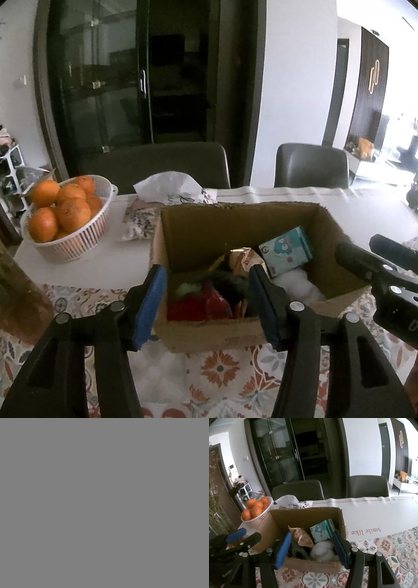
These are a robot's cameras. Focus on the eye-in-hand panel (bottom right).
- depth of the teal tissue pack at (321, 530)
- 0.235 meters
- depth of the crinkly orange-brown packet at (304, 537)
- 0.229 meters
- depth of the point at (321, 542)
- 0.231 meters
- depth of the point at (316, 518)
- 0.258 meters
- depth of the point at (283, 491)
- 0.588 meters
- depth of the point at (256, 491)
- 1.487 meters
